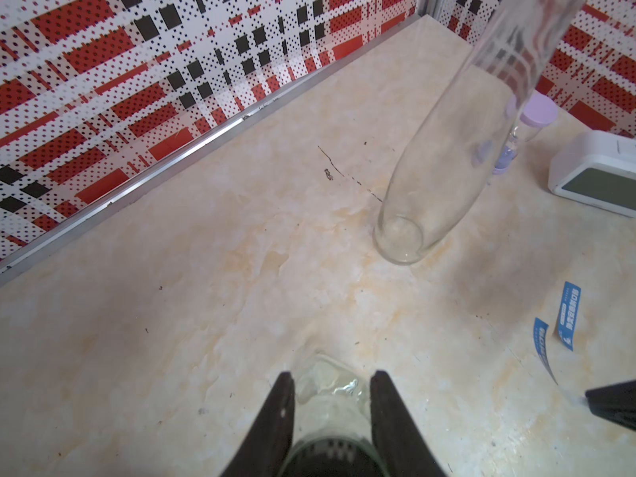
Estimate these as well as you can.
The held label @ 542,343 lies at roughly 303 mm from the camera.
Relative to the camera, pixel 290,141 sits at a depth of 421 mm.
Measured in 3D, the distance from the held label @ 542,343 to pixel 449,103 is 303 mm.
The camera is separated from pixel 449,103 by 159 mm.
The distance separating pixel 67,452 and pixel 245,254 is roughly 258 mm.
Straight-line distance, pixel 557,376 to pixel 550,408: 34 mm.
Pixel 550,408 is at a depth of 280 mm.
